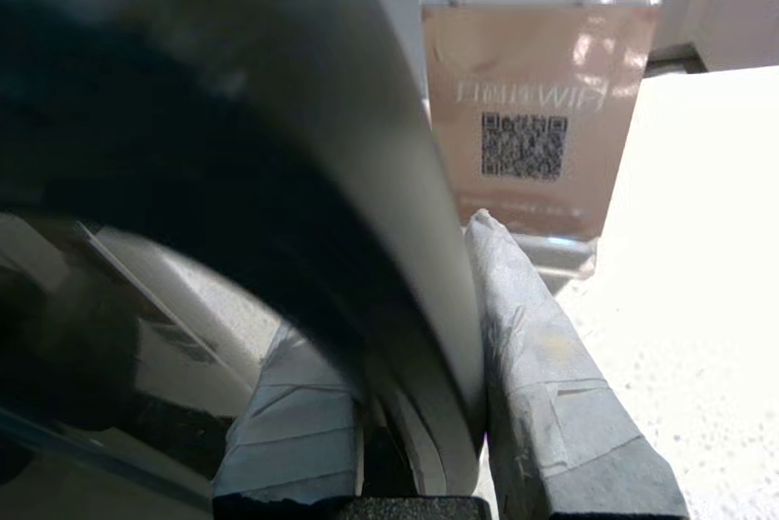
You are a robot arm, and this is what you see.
[request] Test: the QR code width greater than 0.02 metres? Answer yes or no.
[reply] Yes.
[request] The QR code is how far from the camera? Round it. Reply in plain English.
[reply] Close to 0.29 metres.
